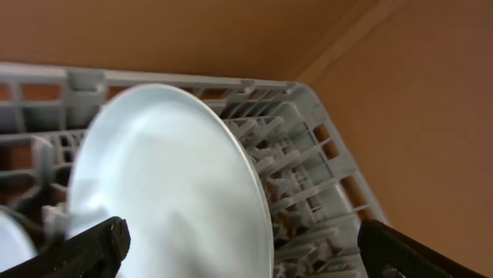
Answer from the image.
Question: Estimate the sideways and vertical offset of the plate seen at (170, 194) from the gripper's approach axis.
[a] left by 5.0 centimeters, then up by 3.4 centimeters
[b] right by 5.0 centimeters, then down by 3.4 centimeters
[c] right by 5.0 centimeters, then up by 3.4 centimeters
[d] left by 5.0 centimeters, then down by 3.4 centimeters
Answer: [d] left by 5.0 centimeters, then down by 3.4 centimeters

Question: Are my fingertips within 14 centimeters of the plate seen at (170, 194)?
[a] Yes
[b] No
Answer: [a] Yes

